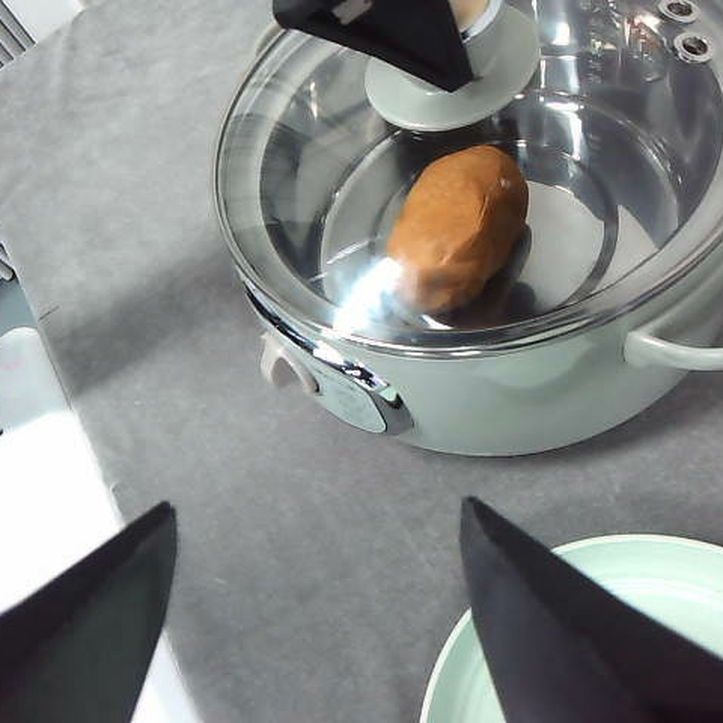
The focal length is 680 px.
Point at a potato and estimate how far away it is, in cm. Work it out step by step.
Pixel: (461, 226)
Edges: (415, 309), (499, 149)
Apparent size = √((499 − 415)² + (309 − 149)²) = 181 px
Real size ≈ 8.9 cm
Distance = focal length × real size / apparent size = 680 × 8.9 / 181 = 33.4 cm
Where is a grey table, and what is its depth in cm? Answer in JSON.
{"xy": [214, 499], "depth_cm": 41.3}
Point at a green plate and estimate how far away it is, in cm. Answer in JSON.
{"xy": [665, 604], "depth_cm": 31.2}
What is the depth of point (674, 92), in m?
0.307
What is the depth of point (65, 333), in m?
0.511
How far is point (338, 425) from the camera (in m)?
0.409
